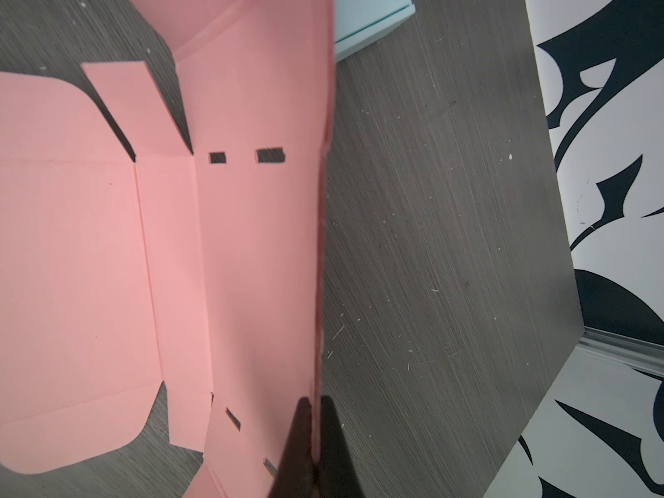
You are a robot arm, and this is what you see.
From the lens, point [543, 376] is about 0.500 metres away.
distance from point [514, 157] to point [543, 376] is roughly 0.356 metres
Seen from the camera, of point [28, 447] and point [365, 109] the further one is point [365, 109].
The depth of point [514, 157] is 0.403 metres.
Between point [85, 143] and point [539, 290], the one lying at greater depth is point [539, 290].
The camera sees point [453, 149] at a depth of 0.336 metres.
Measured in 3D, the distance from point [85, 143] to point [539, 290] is 0.582 metres.
